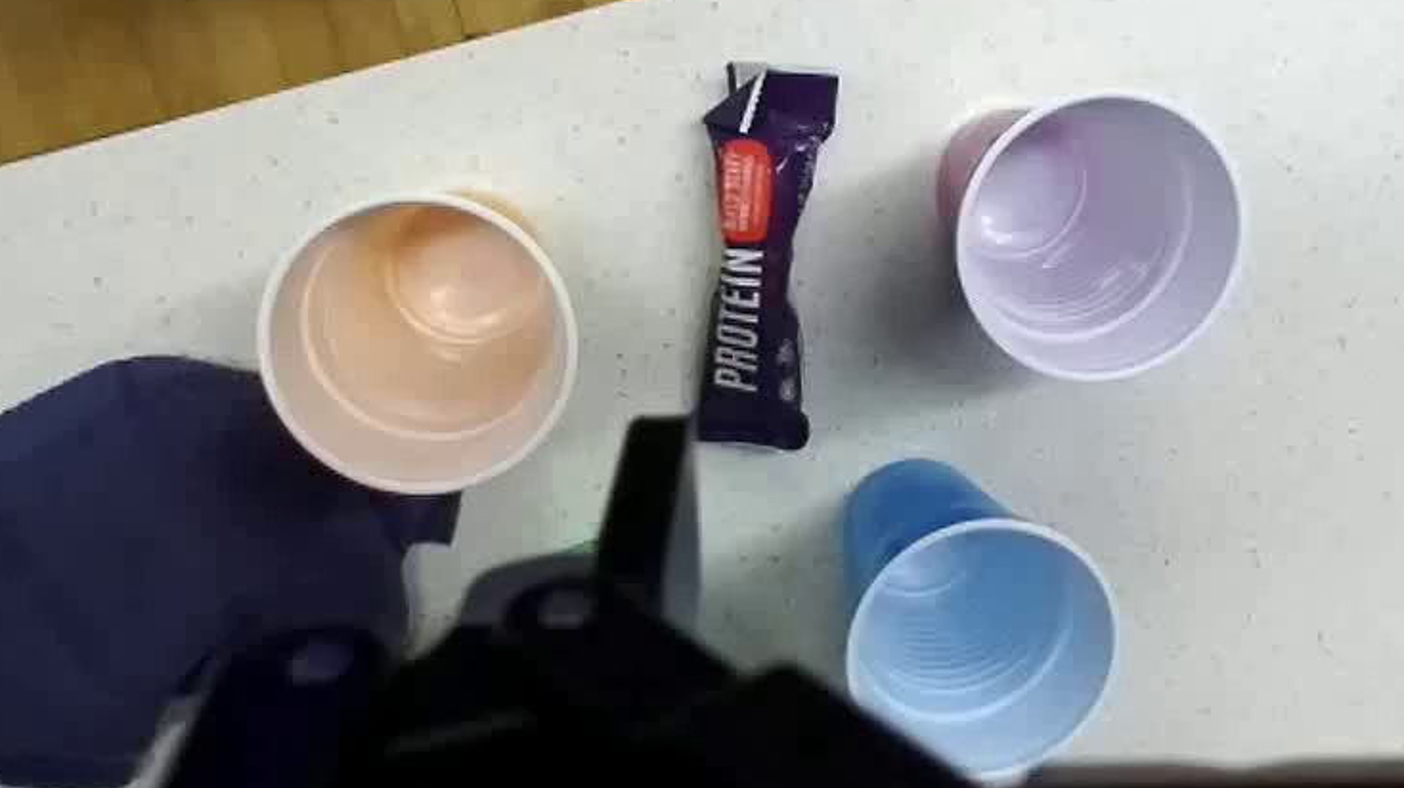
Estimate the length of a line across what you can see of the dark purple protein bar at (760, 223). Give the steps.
Actual span ≈ 14.0 cm
Edges: (743, 441), (773, 68)
Apparent span = √((773 − 743)² + (441 − 68)²) = 374 px
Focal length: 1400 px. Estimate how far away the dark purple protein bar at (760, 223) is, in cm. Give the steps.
Distance = focal length × actual span ÷ apparent span = 1400 × 14.0 ÷ 374 = 52.4 cm
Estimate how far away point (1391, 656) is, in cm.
61.3
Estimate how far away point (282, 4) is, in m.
1.342
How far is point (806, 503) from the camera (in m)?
0.564
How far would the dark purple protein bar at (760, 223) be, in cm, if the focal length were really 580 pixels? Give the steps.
Distance = focal length × actual span ÷ apparent span = 580 × 14.0 ÷ 374 = 21.7 cm
